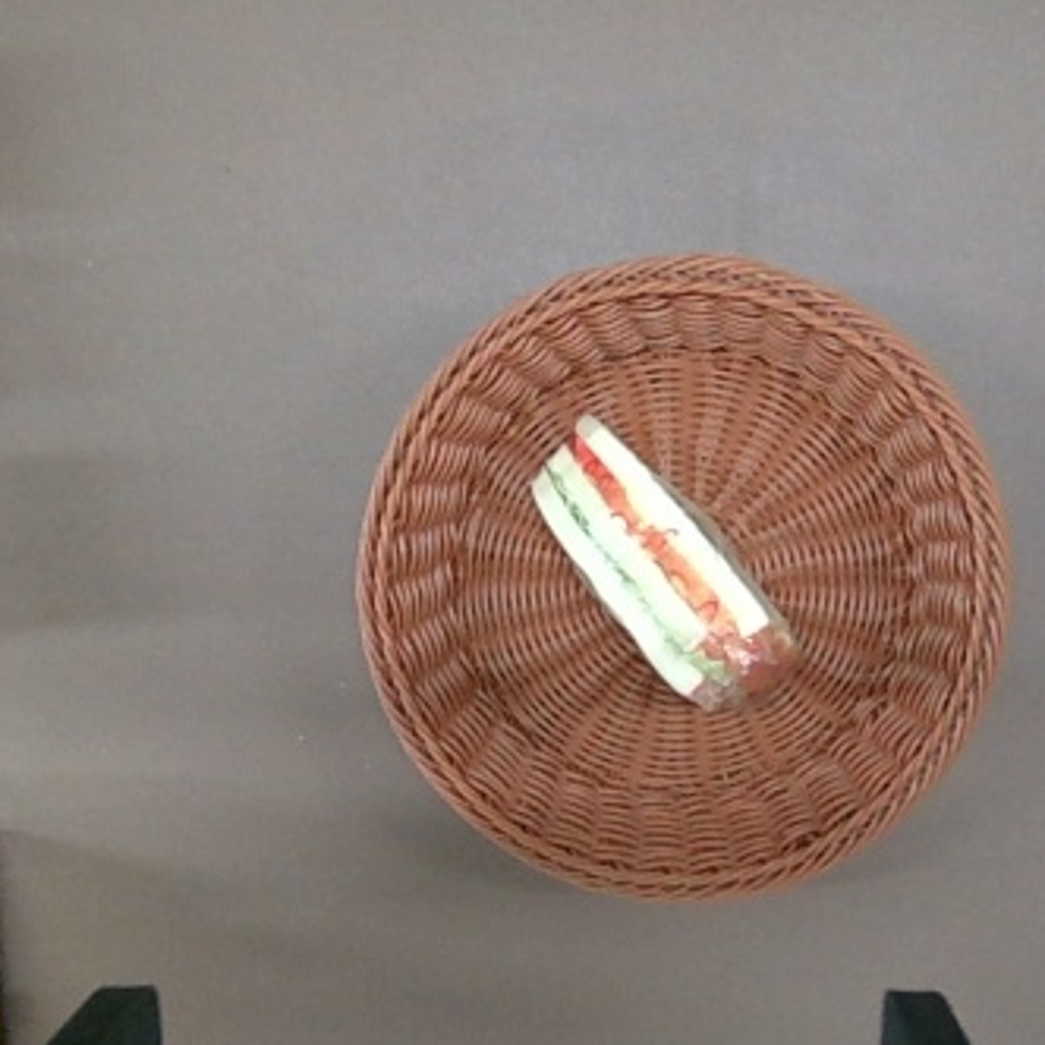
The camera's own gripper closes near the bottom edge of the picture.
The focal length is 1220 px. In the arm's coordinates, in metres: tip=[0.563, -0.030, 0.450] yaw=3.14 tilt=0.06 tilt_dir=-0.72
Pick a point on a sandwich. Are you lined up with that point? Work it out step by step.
Sandwich: pixel (662, 558)
Where the gripper would land: (634, 609)
Offset right in the picture ≈ 0.015 m
Offset up in the picture ≈ 0.033 m
Picture right, in the arm's axes = (cos(yaw), sin(yaw)) = (cos(3.14), sin(3.14)) = (-1.000, 0.002)
Picture up, in the arm's axes = (-sin(yaw), cos(yaw)) = (-0.002, -1.000)
Move = offset right × picture right + offset up × picture up = 0.015 × (-1.000, 0.002) + 0.033 × (-0.002, -1.000) = (-0.015, -0.033) m
New position = tip + move = (0.563, -0.030) + (-0.015, -0.033) = (0.548, -0.063) m
Distance to move = √((-0.015)² + (-0.033)²) = 0.036 m
Lined up (within 0.02 m)? 0.036 ≥ 0.02, so no
